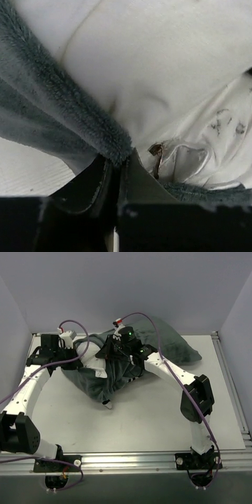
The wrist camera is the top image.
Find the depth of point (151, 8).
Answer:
11.5 cm
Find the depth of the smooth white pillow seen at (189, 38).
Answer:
11.8 cm
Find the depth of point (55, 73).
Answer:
12.2 cm
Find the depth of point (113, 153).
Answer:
12.0 cm
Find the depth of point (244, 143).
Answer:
15.3 cm
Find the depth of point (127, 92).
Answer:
13.0 cm
